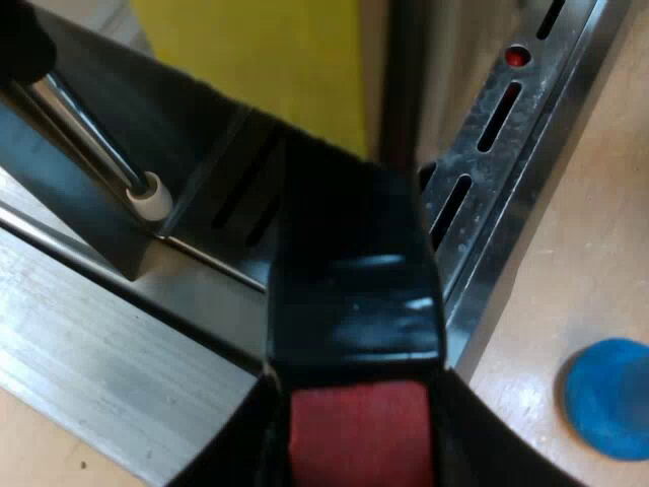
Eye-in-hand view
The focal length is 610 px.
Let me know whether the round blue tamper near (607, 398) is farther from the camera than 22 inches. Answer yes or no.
no
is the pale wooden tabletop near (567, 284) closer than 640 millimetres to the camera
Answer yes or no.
yes
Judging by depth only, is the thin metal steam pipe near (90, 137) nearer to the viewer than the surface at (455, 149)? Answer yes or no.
yes
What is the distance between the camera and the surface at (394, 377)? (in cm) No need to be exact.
9
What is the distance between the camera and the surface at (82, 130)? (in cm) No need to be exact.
18
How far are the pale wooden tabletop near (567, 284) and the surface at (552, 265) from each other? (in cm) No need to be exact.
1
